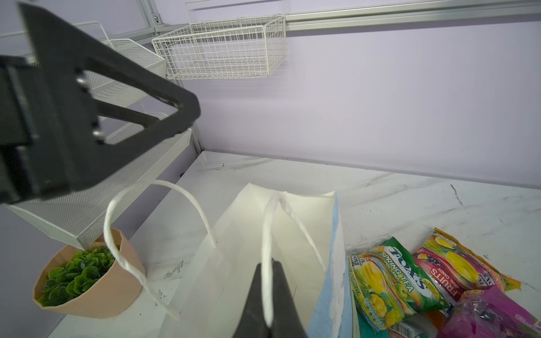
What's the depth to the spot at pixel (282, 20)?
44cm
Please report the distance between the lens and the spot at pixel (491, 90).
43cm
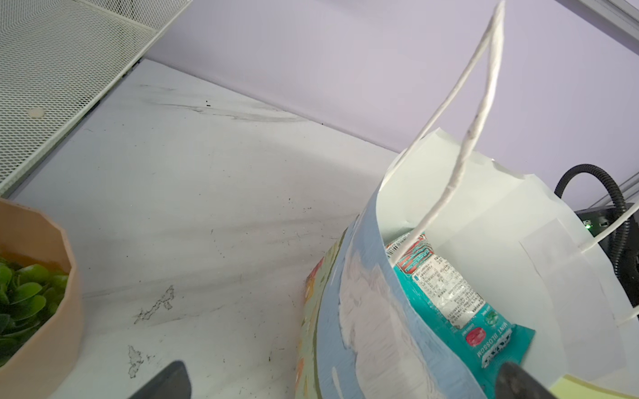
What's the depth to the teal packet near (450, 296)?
26cm
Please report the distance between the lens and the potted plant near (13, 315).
22cm
